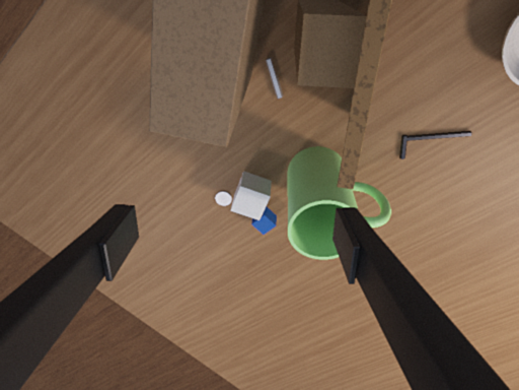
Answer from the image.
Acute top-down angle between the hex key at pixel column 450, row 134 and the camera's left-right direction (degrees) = 7°
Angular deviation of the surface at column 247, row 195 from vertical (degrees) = 89°
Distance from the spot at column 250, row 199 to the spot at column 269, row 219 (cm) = 4.5 cm
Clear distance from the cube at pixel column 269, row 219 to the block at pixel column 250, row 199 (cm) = 0.5 cm
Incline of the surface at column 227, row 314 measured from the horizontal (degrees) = 0°
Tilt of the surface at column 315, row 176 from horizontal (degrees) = 90°
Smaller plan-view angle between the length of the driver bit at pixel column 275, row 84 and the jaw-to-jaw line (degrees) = 71°
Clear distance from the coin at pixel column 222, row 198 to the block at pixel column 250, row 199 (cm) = 0.5 cm
